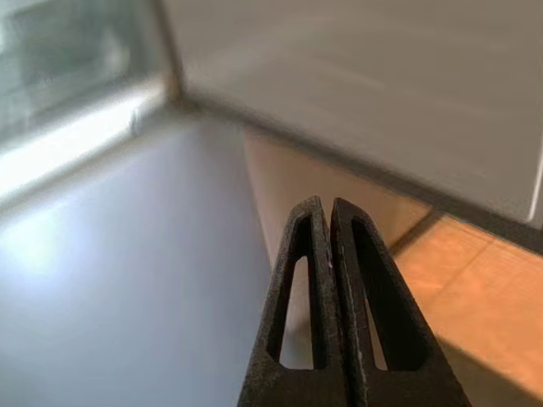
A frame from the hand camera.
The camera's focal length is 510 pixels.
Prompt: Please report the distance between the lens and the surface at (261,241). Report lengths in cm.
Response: 96.3 cm

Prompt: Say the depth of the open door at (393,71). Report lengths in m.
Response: 0.438 m

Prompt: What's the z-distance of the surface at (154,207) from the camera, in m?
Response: 0.776 m

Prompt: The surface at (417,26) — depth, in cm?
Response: 39.7 cm

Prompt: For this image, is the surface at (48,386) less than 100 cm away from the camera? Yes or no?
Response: yes

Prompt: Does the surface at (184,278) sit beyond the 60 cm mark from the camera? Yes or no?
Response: yes

